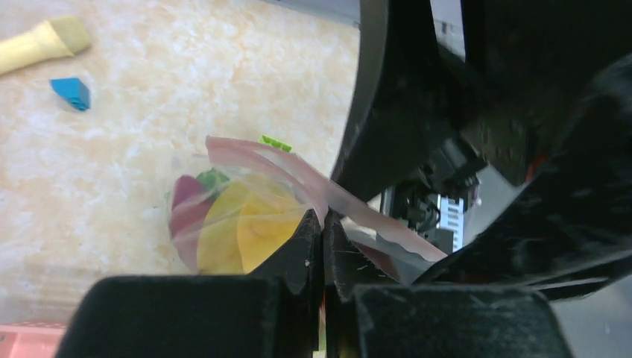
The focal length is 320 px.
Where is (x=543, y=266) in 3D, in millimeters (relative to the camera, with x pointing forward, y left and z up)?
(73, -51, -20)

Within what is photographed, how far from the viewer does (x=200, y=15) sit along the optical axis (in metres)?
0.511

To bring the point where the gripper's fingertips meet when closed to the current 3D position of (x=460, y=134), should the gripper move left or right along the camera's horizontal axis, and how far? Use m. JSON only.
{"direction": "right", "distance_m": 0.065}

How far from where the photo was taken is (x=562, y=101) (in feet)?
0.243

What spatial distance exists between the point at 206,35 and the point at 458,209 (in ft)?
1.571

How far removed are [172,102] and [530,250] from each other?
0.486 meters

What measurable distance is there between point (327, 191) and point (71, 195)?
0.411 meters

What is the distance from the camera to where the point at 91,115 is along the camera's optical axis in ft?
1.429

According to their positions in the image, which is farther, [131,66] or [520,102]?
[131,66]

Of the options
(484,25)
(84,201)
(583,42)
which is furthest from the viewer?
(84,201)

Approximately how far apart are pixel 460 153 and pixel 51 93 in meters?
0.535

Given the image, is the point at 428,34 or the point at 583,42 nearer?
the point at 583,42

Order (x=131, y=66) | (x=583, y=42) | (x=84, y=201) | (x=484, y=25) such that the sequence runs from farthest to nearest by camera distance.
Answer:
1. (x=131, y=66)
2. (x=84, y=201)
3. (x=484, y=25)
4. (x=583, y=42)

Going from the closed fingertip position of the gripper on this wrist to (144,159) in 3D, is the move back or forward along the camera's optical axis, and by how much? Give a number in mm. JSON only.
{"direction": "forward", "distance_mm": 284}

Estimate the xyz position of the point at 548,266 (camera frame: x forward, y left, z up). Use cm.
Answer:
(7.3, -5.2, -2.0)

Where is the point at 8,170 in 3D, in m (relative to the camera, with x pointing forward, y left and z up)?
(0.398, 0.390, 0.011)

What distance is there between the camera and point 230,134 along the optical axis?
0.465 metres

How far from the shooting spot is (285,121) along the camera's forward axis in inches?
19.20

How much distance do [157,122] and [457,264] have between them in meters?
0.460

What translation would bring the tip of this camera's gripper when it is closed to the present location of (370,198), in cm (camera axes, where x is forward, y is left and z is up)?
(0.7, -2.4, 1.0)

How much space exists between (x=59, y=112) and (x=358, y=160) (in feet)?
1.570

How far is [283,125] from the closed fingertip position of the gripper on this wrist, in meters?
0.355

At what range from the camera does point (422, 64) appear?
0.109 meters

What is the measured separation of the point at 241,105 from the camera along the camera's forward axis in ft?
1.579

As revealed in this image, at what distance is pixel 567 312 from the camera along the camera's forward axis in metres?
0.481

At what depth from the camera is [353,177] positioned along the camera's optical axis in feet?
0.455

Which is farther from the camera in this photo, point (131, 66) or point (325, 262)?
point (131, 66)
